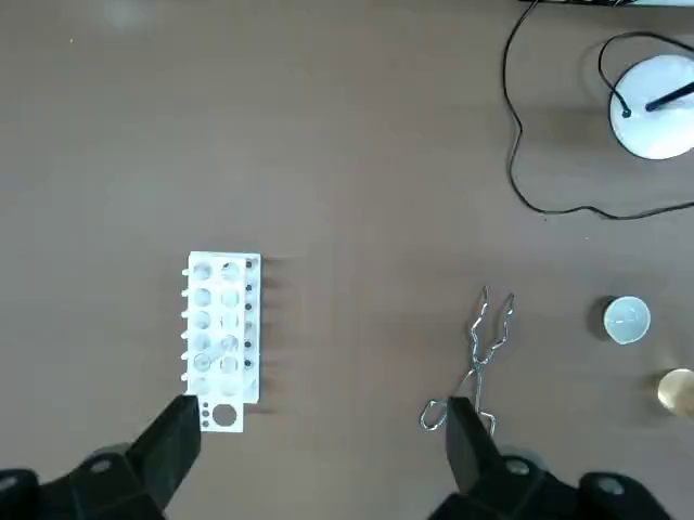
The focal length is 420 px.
Estimate the left/right move needed to align the gripper with the white test-tube rack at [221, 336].
A. 6.1 in left B. 6.1 in right
Answer: A. 6.1 in left
What's the range from the camera to the white test-tube rack?
A. 20.4 in B. 74.1 in C. 38.9 in D. 141.3 in
Answer: A. 20.4 in
